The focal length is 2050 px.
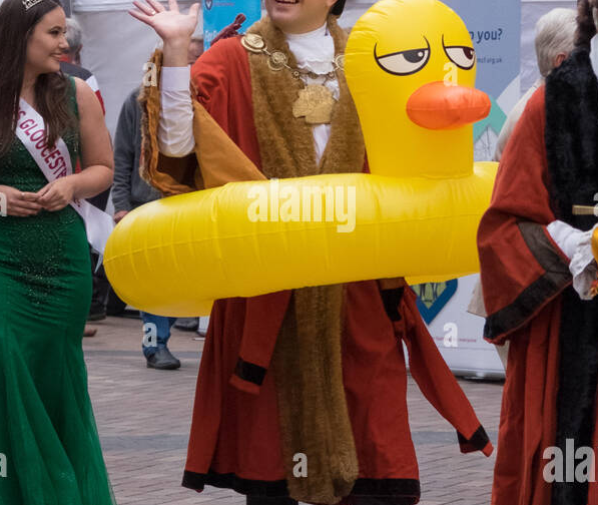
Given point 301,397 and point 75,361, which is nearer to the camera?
point 301,397

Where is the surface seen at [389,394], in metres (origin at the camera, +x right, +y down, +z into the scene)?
(0.25, 0.40, 5.77)

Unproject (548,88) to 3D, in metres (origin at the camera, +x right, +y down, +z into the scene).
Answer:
(0.56, -0.36, 4.56)

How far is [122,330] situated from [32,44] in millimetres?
8512

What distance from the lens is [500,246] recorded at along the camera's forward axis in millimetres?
4539

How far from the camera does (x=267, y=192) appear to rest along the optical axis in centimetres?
533

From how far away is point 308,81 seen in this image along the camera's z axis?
5.79 meters

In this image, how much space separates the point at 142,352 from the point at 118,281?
7.53 meters

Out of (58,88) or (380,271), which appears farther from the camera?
(58,88)

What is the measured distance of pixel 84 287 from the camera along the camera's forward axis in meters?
6.83

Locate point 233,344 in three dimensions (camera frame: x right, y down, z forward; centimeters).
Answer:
(-19, 26, 582)

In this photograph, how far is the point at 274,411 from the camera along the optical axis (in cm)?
575

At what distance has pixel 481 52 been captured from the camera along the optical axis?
37.2 ft

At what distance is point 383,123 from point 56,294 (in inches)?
68.3

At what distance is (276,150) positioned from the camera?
5734 millimetres

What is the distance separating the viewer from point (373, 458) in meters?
5.72

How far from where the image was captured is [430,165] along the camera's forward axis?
5.39 metres

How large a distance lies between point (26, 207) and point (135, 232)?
100 centimetres

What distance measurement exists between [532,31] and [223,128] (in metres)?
5.65

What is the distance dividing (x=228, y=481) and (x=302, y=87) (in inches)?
44.6
